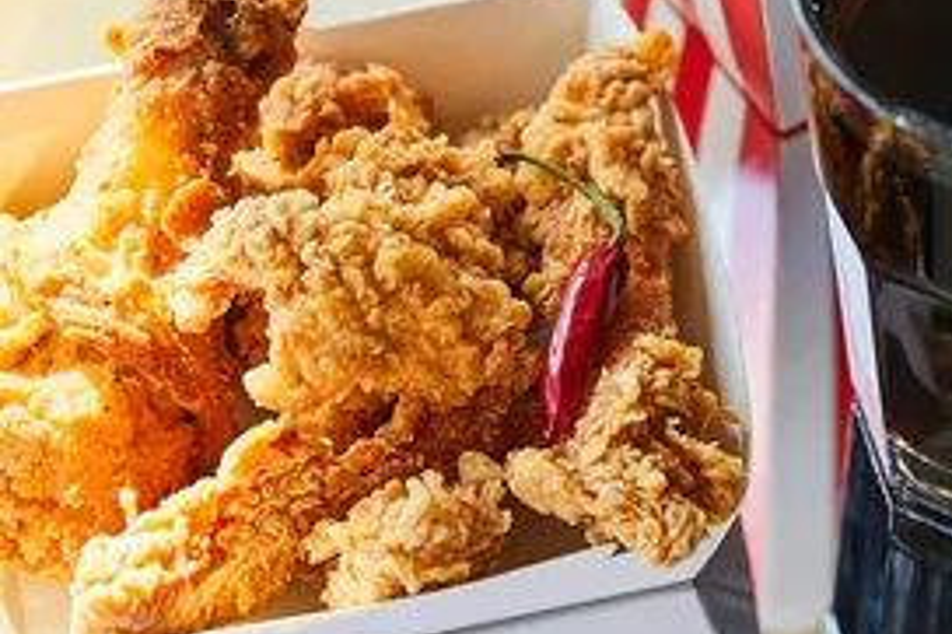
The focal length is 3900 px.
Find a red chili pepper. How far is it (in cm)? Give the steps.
Pixel: (579, 309)
Edges: (565, 436), (586, 183)
Apparent span = sqrt((586 - 565)**2 + (436 - 183)**2) = 254 px
Real span ~ 3.8 cm
Depth = focal length * real span / apparent span = 3900 * 3.8 / 254 = 58.3 cm
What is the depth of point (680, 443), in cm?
57.1
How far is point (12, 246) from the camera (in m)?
0.605
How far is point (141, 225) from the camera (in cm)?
60.8
